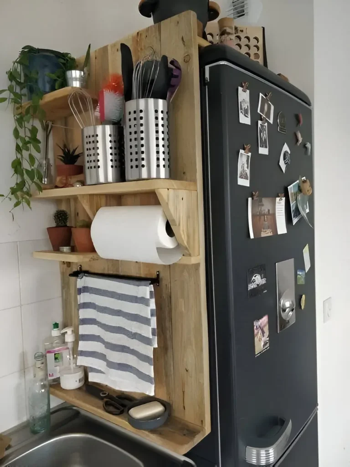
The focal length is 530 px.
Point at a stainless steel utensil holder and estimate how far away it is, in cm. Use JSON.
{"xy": [146, 139], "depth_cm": 116.6}
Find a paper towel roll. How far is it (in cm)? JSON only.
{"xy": [135, 235], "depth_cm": 120.6}
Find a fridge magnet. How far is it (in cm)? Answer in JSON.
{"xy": [285, 293], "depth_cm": 146.2}
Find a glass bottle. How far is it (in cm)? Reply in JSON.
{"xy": [39, 397], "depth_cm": 145.2}
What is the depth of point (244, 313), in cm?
127.9
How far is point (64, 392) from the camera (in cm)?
146.9
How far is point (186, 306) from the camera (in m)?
1.266
